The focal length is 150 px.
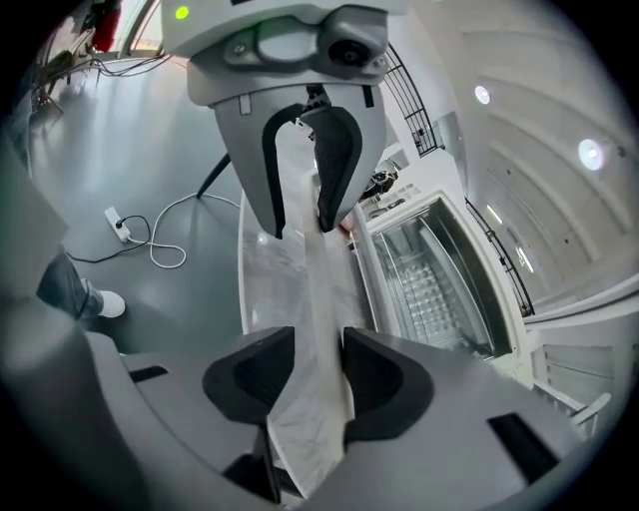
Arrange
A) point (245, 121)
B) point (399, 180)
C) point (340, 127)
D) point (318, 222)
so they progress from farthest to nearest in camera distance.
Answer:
point (399, 180) → point (318, 222) → point (340, 127) → point (245, 121)

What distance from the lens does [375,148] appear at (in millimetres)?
82

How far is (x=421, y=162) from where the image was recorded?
4.129 metres

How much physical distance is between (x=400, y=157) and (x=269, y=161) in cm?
670.4

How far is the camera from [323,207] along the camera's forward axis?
117 mm

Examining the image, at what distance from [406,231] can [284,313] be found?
1.117ft

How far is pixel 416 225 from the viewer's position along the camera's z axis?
323 mm

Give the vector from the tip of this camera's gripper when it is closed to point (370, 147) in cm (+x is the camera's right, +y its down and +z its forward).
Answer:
(4.1, -12.1, -2.5)

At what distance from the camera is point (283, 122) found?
68 millimetres

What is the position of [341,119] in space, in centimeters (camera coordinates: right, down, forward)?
(1.4, -8.0, 7.2)

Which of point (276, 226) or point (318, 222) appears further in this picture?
point (318, 222)

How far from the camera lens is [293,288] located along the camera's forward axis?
18.0 cm

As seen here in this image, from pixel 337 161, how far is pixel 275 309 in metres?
0.148

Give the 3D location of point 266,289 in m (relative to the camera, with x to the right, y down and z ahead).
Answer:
(-0.055, 0.039, 0.153)

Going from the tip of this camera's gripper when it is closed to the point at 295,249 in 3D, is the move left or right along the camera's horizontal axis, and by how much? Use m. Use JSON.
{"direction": "left", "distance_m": 0.026}

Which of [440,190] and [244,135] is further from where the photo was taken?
[440,190]

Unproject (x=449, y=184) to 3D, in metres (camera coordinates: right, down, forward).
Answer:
(3.716, -1.961, 3.229)

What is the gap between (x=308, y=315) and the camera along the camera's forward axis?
0.179 metres

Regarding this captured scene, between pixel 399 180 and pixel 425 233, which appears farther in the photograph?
pixel 399 180

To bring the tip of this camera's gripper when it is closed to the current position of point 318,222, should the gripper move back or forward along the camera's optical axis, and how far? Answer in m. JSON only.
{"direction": "forward", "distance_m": 0.034}

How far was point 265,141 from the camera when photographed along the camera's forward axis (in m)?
0.068

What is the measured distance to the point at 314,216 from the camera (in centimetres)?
14.1

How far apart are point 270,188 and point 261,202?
12 millimetres

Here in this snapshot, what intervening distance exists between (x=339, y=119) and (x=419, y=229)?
0.340 meters

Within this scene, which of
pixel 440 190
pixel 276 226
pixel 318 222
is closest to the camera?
pixel 276 226

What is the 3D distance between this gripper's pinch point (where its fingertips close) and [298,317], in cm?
6.6

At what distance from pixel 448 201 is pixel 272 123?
0.337 m
